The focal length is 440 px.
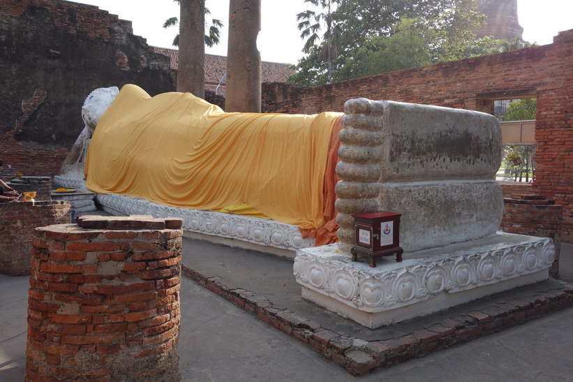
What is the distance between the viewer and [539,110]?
6.38 m

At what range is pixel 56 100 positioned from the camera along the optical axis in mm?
11453

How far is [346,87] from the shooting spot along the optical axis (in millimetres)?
9703

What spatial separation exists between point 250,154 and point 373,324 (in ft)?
9.68

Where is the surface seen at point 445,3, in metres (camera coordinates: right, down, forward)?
(7.19, -8.45, 19.77)

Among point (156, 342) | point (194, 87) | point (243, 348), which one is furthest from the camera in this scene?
point (194, 87)

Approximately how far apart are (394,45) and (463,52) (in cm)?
410

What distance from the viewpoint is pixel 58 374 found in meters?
1.94

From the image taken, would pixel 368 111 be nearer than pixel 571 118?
Yes

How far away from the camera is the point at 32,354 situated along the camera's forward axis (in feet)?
6.59

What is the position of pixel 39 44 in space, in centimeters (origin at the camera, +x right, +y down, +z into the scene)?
(-632, -375, 1120)

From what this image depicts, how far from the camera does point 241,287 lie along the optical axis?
3.60m

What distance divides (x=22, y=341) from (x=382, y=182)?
2.57 m

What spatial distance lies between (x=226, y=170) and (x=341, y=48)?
665 inches

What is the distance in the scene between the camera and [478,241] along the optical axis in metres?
3.71

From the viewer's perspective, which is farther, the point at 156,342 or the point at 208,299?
the point at 208,299

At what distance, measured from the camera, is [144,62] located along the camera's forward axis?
12.7 meters

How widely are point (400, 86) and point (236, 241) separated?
5.11m

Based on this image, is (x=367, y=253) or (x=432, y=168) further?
(x=432, y=168)

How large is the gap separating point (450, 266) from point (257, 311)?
4.63 ft

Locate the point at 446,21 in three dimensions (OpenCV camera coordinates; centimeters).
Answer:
(706, -749, 1931)

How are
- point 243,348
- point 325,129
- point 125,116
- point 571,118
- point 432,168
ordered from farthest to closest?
1. point 125,116
2. point 571,118
3. point 325,129
4. point 432,168
5. point 243,348

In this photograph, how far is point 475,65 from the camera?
7.20 metres
